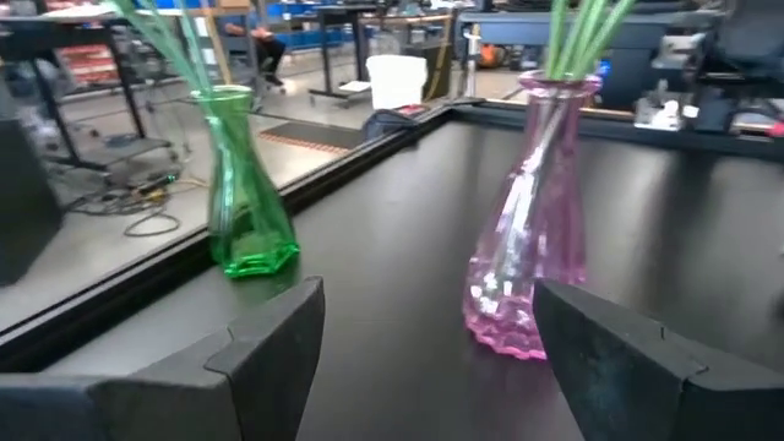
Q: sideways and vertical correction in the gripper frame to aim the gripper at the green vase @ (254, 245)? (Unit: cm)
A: left by 11.4 cm / down by 5.8 cm
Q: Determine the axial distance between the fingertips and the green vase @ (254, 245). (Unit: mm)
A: approximately 170 mm
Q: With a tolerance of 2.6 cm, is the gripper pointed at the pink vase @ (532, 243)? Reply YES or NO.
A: NO
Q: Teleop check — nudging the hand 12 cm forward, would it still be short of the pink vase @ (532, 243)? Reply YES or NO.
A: NO
